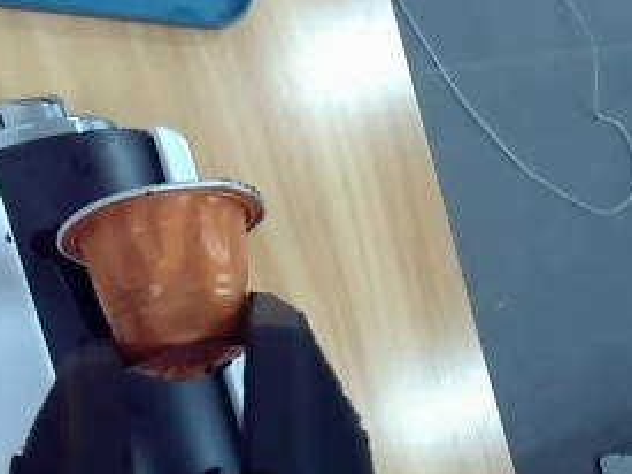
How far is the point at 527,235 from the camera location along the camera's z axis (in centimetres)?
181.0

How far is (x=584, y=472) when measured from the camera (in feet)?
5.766

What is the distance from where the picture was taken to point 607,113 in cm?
208.6

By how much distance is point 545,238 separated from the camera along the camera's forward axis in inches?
72.76

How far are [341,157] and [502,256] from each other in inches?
50.75

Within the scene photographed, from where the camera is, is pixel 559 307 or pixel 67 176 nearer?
pixel 67 176

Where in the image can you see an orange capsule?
(164, 265)

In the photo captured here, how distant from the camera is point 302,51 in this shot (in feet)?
1.738

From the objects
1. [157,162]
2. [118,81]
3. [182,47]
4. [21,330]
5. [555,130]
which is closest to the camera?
[21,330]

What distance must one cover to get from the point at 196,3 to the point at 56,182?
33.3cm

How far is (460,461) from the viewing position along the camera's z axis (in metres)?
0.532

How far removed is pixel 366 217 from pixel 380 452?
0.567 feet

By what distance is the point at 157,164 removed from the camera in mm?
205

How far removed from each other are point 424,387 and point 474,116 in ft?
4.422

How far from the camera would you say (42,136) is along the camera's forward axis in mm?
186

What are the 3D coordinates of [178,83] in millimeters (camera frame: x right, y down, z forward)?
(-91, -100, 465)

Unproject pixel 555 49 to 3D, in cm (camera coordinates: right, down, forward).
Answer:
(59.6, -46.4, 201.0)

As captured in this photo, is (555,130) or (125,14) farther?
(555,130)
